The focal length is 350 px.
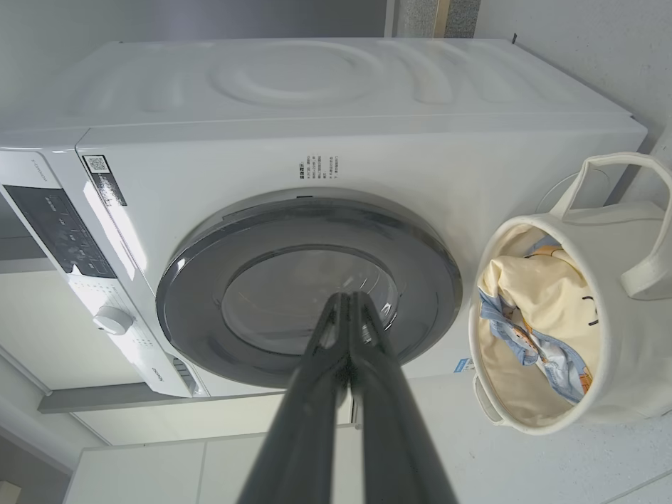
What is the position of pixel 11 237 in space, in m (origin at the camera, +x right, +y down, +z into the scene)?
(-1.523, -0.069, 1.667)

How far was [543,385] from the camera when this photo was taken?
1.745 feet

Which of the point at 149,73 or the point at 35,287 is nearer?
the point at 149,73

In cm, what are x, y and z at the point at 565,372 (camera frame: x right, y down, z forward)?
(30.2, 15.9, 44.8)

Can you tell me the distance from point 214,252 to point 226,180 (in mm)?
99

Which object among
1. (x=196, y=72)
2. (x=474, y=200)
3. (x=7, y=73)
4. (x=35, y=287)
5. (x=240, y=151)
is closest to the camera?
(x=240, y=151)

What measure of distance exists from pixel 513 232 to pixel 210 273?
43.3cm

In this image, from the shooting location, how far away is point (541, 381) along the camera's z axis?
0.54 metres

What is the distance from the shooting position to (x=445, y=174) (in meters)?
0.46

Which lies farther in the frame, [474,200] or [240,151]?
[474,200]

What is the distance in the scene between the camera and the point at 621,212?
41.7 centimetres

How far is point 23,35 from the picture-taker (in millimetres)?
1136

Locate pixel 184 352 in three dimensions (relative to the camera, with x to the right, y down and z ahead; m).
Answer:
(-0.262, 0.175, 0.620)

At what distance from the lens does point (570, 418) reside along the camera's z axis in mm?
371

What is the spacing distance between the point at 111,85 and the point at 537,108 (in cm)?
64.0

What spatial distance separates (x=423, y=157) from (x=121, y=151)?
36.0 cm

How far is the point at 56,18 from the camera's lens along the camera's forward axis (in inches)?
43.90

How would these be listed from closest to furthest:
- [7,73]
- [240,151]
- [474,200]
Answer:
[240,151]
[474,200]
[7,73]

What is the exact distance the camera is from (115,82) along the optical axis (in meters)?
0.57

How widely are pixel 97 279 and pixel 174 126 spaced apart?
1.004ft

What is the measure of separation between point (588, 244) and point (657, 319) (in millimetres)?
92

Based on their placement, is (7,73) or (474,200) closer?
(474,200)

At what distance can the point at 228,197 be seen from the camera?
0.45 meters
